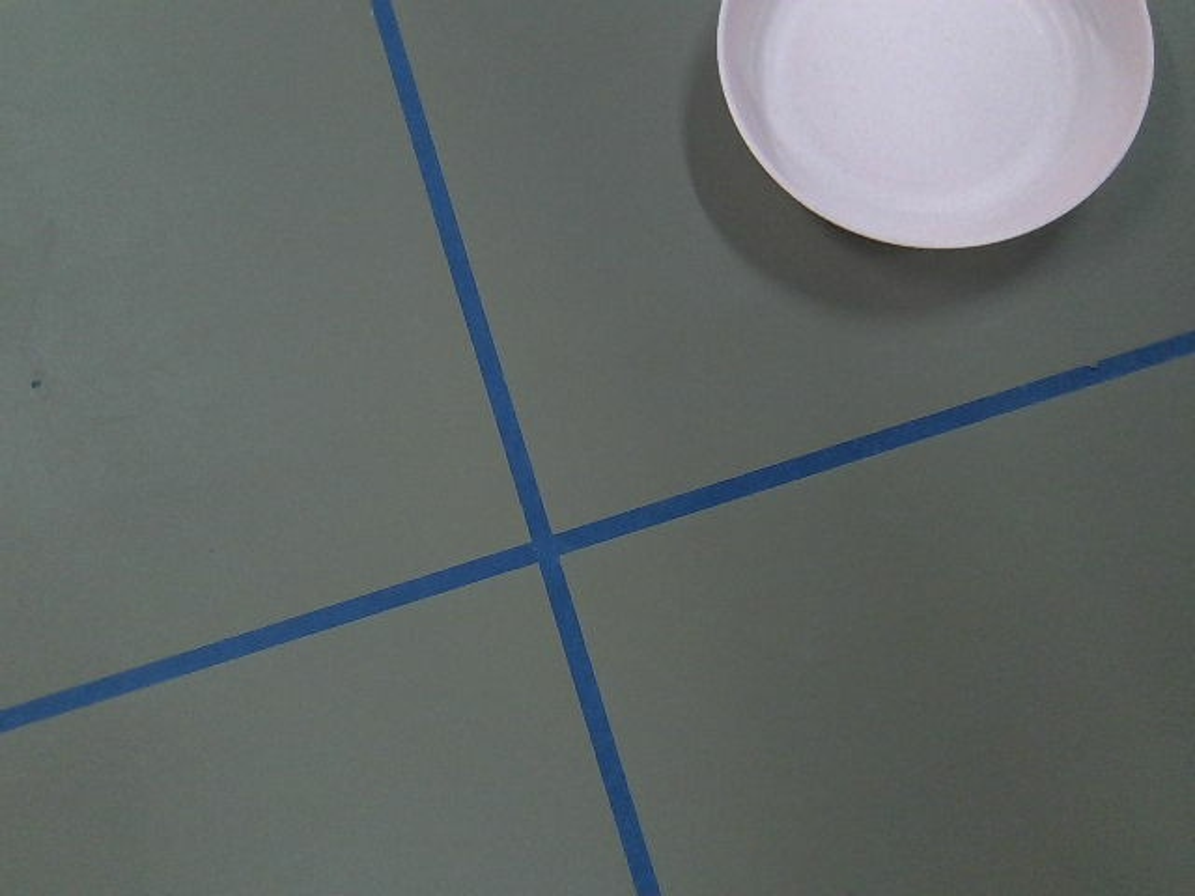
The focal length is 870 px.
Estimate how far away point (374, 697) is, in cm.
40.5
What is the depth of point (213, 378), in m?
0.43
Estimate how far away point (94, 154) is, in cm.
44.2
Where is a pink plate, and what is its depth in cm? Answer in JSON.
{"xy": [927, 122], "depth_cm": 42.2}
